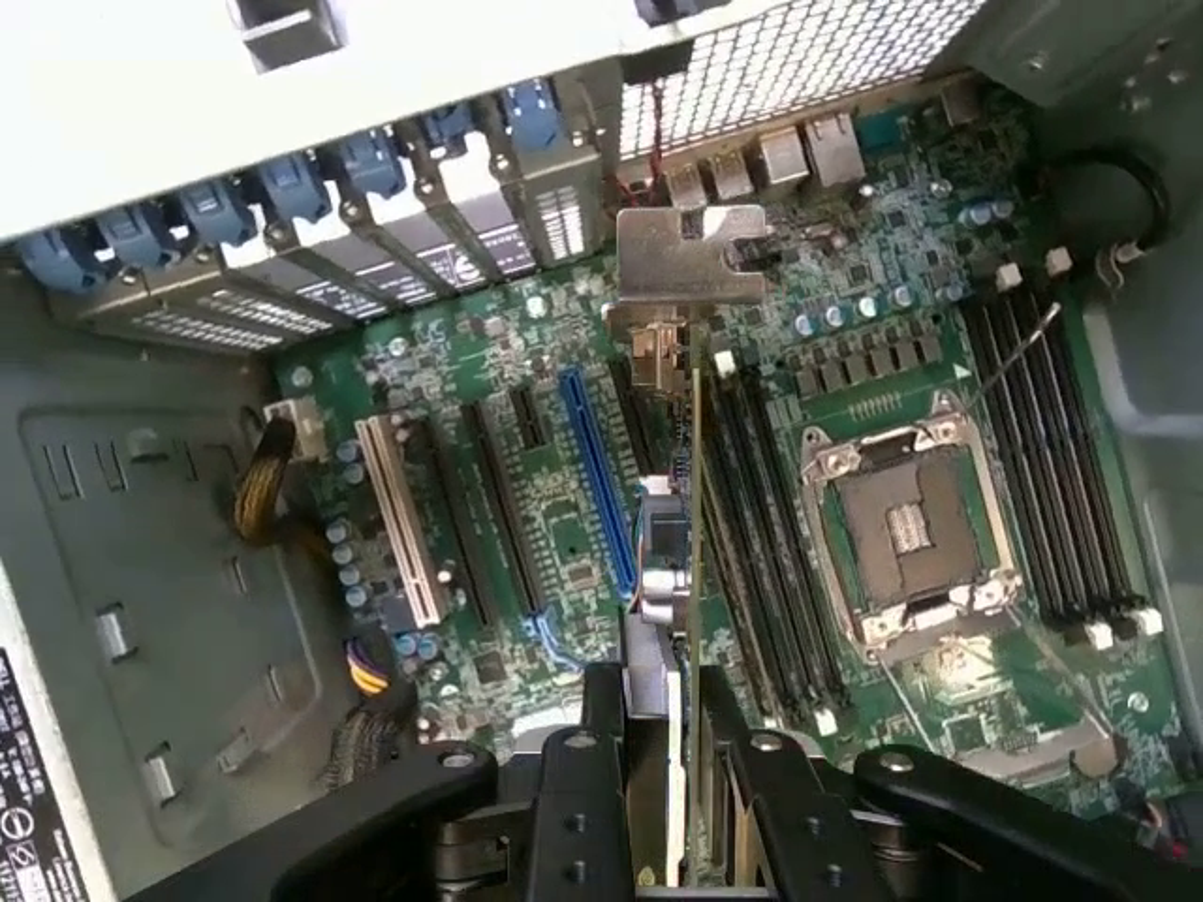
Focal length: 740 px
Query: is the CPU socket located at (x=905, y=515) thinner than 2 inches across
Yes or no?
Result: No
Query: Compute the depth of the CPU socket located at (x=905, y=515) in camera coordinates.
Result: 11.8 inches
